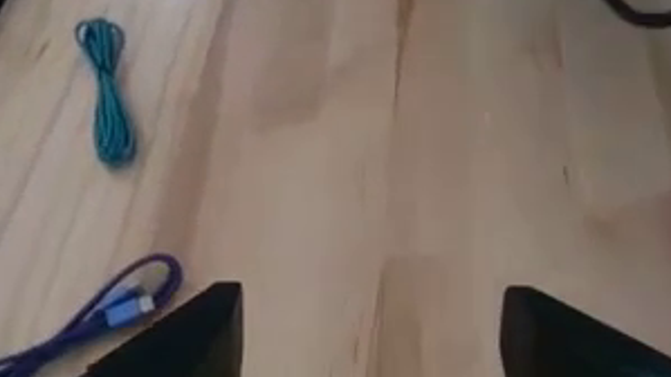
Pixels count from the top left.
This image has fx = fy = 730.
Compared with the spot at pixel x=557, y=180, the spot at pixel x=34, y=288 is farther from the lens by 7.1 cm.
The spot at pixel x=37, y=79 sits 56.3 cm from the camera.
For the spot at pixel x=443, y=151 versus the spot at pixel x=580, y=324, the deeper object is the spot at pixel x=443, y=151.
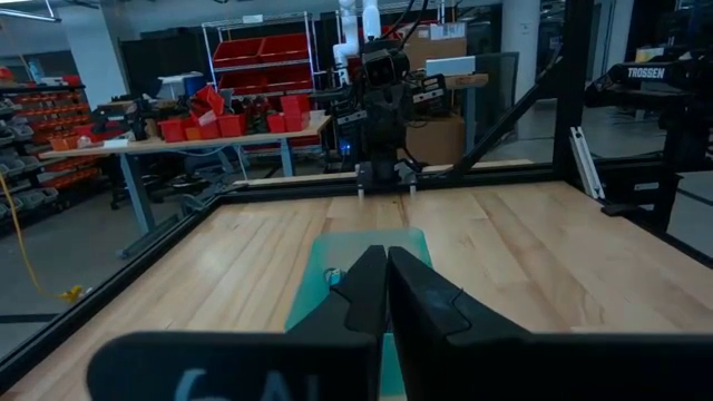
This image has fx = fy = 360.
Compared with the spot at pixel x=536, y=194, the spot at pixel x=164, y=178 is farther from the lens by 303.2 cm.
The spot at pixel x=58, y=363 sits 35.5 cm from the camera.
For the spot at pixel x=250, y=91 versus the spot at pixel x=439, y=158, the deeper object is the spot at pixel x=250, y=91.
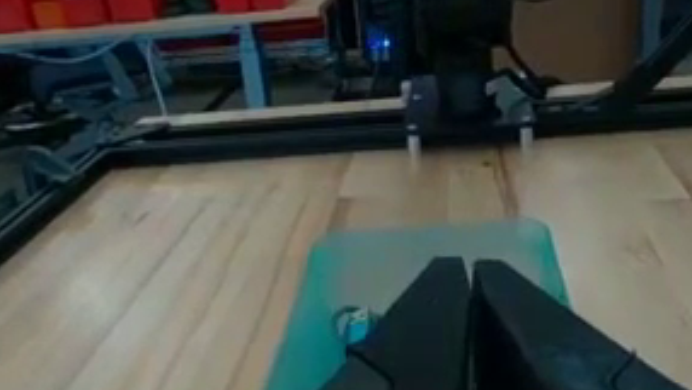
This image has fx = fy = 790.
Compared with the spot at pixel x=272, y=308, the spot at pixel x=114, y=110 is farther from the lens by 302.6 cm.
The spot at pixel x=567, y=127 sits 73.9 cm from the camera.
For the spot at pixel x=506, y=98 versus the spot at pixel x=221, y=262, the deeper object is the spot at pixel x=506, y=98.
